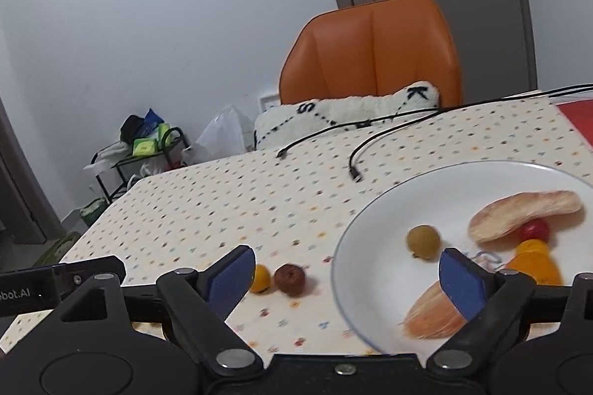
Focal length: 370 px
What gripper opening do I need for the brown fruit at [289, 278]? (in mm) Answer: 25
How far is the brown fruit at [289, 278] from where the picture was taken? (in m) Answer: 0.280
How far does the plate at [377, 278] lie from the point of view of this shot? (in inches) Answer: 10.3
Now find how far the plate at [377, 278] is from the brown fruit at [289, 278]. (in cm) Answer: 7.0
